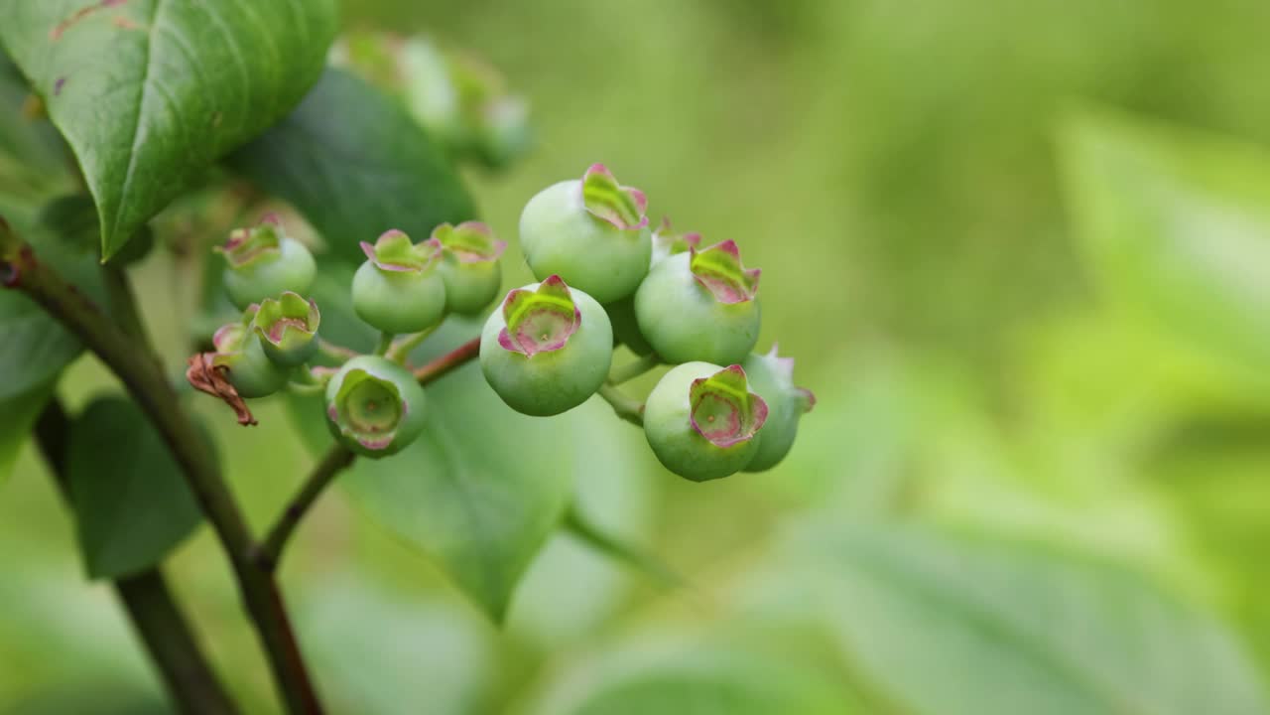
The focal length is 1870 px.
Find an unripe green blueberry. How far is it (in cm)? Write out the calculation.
Location: (547, 348)
Edges: (503, 401), (590, 297)
Apparent size = √((590 - 503)² + (401 - 297)²) = 136 px
Real size ≈ 1.0 cm
Depth = focal length × real size / apparent size = 1870 × 1.0 / 136 = 13.8 cm
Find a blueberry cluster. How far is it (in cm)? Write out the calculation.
Location: (527, 327)
Edges: (232, 302), (792, 362)
Apparent size = √((792 - 232)² + (362 - 302)²) = 563 px
Real size ≈ 4.5 cm
Depth = focal length × real size / apparent size = 1870 × 4.5 / 563 = 14.9 cm
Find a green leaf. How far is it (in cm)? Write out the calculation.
Location: (468, 474)
Edges: (324, 334), (553, 529)
Apparent size = √((553 - 324)² + (529 - 334)²) = 301 px
Real size ≈ 3.0 cm
Depth = focal length × real size / apparent size = 1870 × 3.0 / 301 = 18.6 cm
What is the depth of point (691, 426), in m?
0.145
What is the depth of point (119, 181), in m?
0.147
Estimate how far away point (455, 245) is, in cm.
15.6
